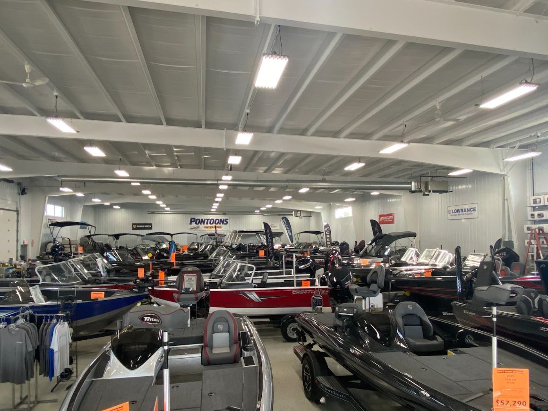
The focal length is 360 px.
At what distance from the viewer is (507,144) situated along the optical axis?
35.9ft

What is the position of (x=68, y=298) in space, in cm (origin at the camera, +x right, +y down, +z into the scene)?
(-305, 141, 528)

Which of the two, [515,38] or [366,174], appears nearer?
[515,38]

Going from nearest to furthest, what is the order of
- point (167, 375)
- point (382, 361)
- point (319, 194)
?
point (167, 375) < point (382, 361) < point (319, 194)

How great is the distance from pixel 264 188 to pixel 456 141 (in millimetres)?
10340

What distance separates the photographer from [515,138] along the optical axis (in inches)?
407

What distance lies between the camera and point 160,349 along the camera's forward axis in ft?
10.5

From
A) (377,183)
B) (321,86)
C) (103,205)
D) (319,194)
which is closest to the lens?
(321,86)

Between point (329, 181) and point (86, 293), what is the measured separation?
11.1 meters

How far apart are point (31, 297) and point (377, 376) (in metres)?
5.25

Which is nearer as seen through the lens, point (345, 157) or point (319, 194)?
point (345, 157)

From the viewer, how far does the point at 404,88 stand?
22.1ft

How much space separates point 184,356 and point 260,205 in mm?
24156

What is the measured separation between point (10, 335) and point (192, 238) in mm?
23725

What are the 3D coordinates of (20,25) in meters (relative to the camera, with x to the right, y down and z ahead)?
(-3.29, -2.31, 4.89)

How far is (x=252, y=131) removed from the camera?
984 centimetres

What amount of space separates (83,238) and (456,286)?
42.7 feet

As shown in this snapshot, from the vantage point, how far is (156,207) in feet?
93.5

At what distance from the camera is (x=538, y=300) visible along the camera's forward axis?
167 inches

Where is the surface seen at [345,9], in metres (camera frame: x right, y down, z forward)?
(0.80, -2.14, 4.09)

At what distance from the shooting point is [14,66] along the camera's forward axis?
19.9 ft

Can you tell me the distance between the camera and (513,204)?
11.4 meters

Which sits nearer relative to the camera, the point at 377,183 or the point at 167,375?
the point at 167,375
